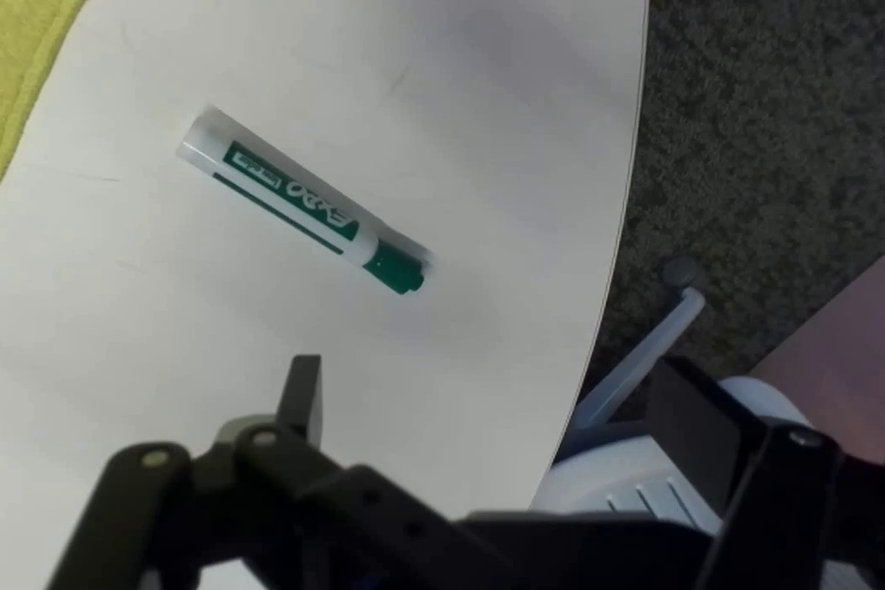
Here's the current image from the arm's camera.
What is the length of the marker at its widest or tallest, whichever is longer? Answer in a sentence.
The span of the marker along its longest direction is 11.9 centimeters.

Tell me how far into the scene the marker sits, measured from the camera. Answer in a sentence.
From the viewpoint of this photo, the marker is 25.7 centimeters away.

